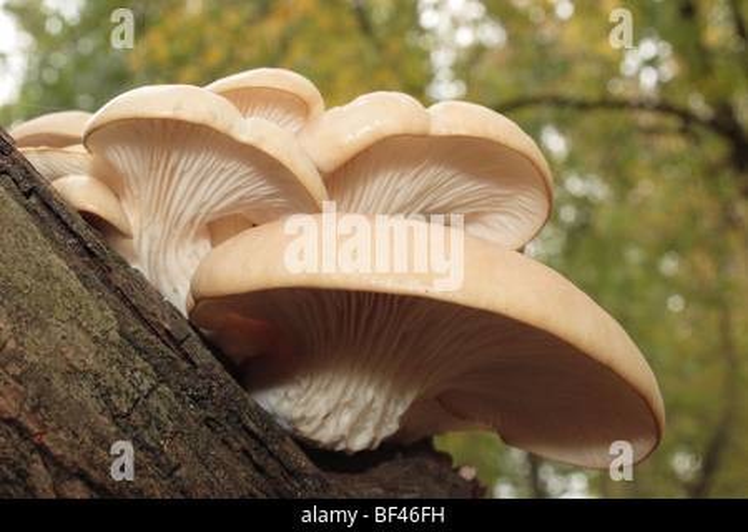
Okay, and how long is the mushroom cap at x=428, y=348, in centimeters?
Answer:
It's 11.6 centimeters long.
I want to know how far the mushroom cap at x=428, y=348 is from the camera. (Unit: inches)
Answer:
Somewhere near 7.5 inches.
